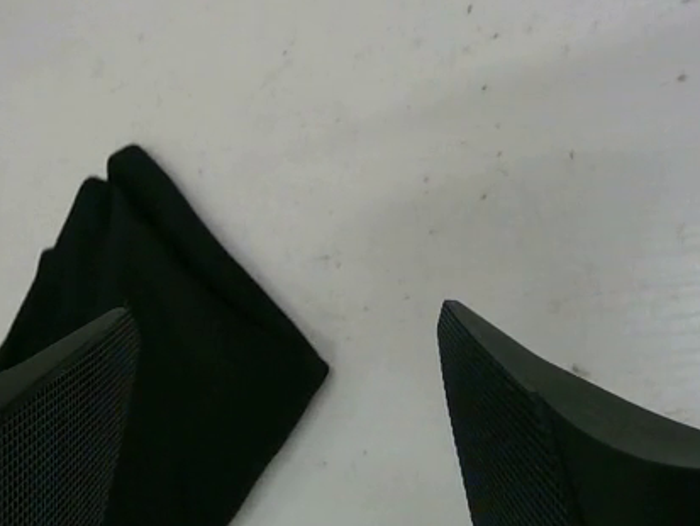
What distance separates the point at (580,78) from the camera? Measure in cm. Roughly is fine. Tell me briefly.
The estimated depth of the point at (580,78) from the camera is 25cm.
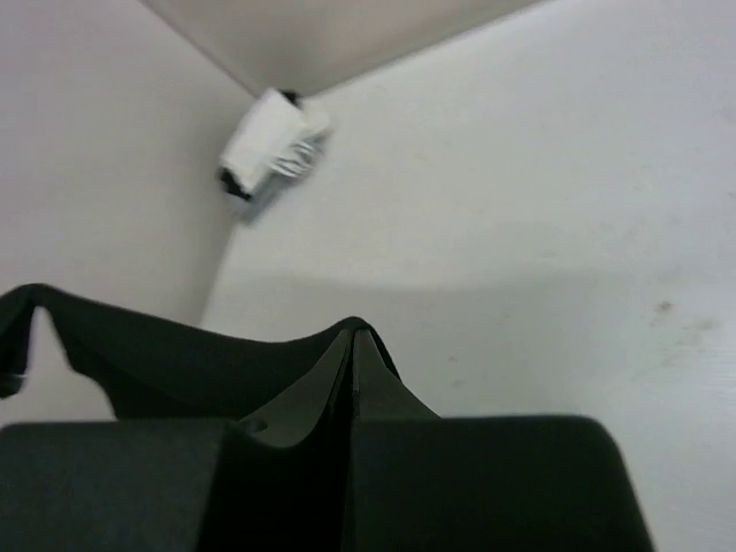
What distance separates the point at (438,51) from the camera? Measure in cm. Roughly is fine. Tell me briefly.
The estimated depth of the point at (438,51) from the camera is 71cm.
